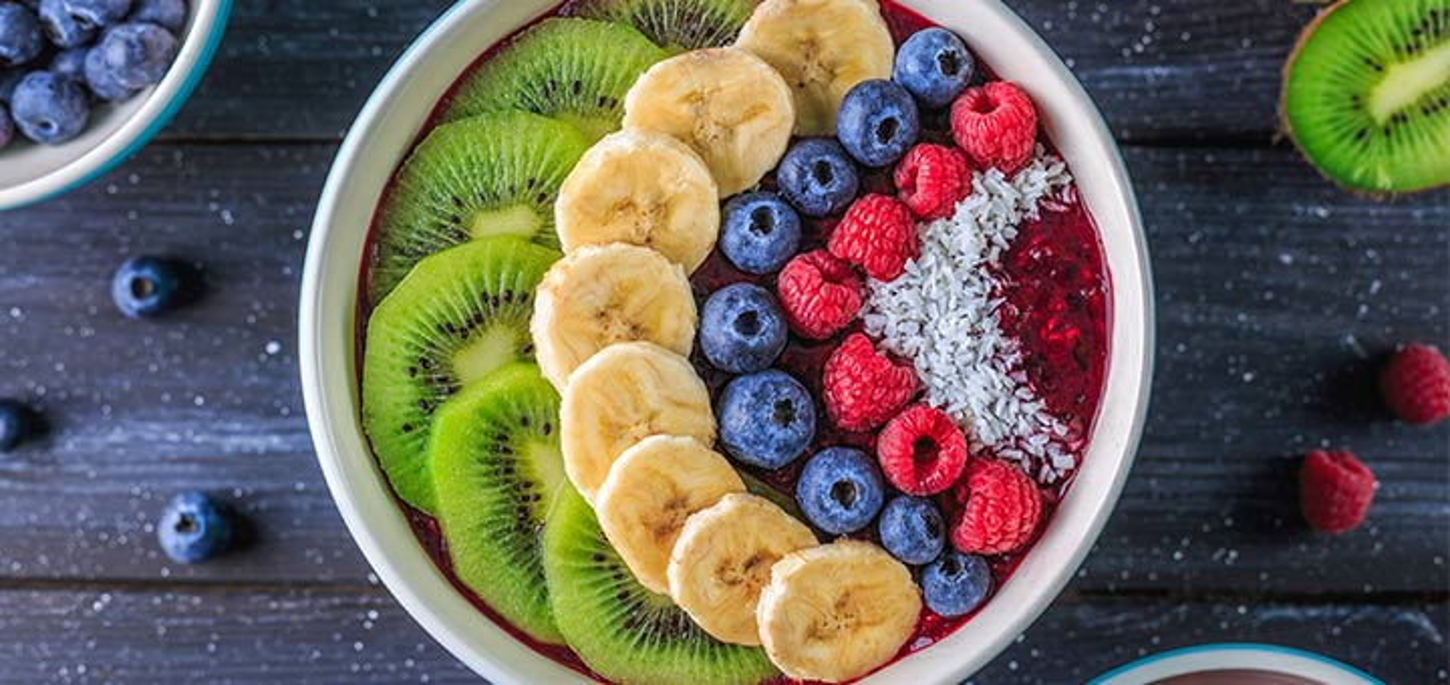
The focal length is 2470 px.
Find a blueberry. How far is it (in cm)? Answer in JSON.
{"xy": [766, 420], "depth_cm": 47.0}
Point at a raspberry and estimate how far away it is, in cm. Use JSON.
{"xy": [995, 508], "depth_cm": 47.4}
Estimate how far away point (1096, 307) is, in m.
0.49
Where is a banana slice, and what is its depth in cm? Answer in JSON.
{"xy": [717, 111], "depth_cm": 47.9}
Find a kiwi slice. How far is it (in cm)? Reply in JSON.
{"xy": [500, 490], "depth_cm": 49.4}
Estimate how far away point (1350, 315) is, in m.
0.56
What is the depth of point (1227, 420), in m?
0.55
